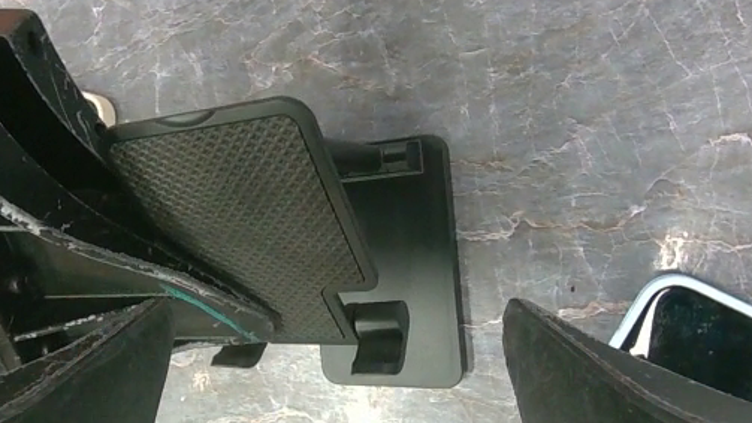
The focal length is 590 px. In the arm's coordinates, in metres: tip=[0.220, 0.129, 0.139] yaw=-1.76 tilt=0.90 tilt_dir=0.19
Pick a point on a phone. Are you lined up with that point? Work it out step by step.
Phone: pixel (683, 325)
Going straight down, the gripper lands at: (455, 265)
Error right in the picture ≈ 0.090 m
Error up in the picture ≈ -0.019 m
Picture right, in the arm's axes = (cos(yaw), sin(yaw)) = (cos(-1.76), sin(-1.76)) = (-0.188, -0.982)
Picture up, in the arm's axes = (-sin(yaw), cos(yaw)) = (0.982, -0.188)
Move = error right × picture right + error up × picture up = 0.090 × (-0.188, -0.982) + (-0.019) × (0.982, -0.188) = (-0.036, -0.085) m
Target = tip + move = (0.220, 0.129) + (-0.036, -0.085) = (0.184, 0.044) m
Distance to move = √((-0.036)² + (-0.085)²) = 0.092 m
Lined up (within 0.02 m)? 0.092 ≥ 0.02, so no
